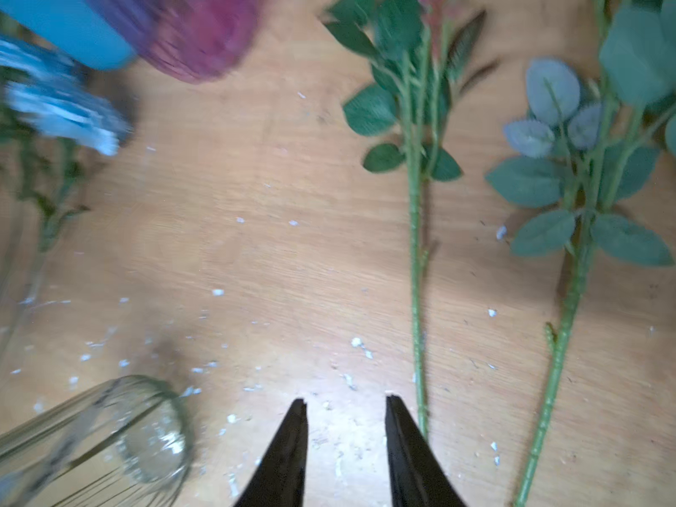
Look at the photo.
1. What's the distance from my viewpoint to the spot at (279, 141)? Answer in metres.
0.214 metres
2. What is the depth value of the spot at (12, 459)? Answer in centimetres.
15.0 centimetres
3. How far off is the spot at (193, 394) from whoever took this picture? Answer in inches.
9.1 inches
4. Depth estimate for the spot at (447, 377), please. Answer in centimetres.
17.4 centimetres
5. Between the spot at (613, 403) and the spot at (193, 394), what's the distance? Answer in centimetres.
27.6 centimetres
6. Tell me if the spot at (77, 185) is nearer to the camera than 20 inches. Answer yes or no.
Yes
